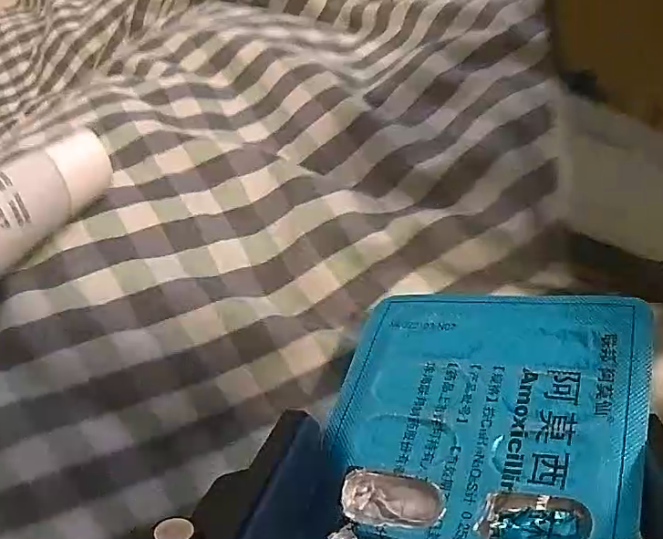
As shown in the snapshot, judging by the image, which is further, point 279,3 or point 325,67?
point 279,3

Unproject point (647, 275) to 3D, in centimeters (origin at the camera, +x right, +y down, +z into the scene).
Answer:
(7.8, 0.2, 12.4)

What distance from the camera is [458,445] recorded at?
9.1 centimetres

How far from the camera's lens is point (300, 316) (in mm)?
150

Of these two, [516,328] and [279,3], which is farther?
[279,3]

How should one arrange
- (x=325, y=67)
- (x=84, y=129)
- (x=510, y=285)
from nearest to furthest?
(x=510, y=285), (x=84, y=129), (x=325, y=67)

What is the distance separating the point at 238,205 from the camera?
164mm

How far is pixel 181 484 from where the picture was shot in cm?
12.1

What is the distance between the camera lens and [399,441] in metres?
0.097

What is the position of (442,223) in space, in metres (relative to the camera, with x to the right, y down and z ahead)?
(0.032, -0.013, 0.161)

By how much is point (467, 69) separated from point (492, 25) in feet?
0.092

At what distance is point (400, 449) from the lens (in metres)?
0.096

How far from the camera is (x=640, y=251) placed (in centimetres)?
11.9

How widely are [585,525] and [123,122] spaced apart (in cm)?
17.0

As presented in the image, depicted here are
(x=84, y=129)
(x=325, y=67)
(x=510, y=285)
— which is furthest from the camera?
(x=325, y=67)

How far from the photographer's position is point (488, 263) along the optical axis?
0.153 m

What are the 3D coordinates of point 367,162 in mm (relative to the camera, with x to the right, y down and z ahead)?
(11, -34, 179)

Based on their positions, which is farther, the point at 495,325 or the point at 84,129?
the point at 84,129

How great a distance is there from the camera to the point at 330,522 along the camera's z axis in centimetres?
9.4

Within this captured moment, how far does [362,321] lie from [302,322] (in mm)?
16

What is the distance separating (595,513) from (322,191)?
0.121 metres

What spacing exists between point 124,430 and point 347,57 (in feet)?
0.546

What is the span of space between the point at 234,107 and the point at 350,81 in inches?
1.71
